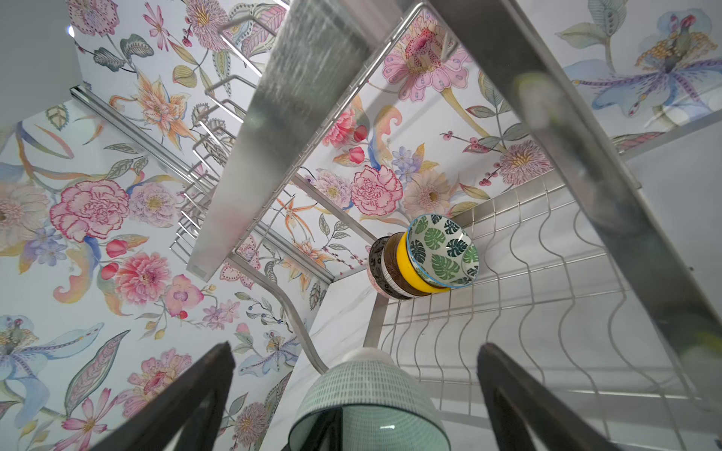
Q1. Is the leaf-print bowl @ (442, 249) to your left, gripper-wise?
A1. no

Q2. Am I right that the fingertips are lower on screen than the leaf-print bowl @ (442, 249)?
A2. yes

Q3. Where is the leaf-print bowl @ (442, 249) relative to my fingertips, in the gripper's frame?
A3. right: 152 mm; down: 154 mm; forward: 305 mm

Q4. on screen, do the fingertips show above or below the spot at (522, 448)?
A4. above

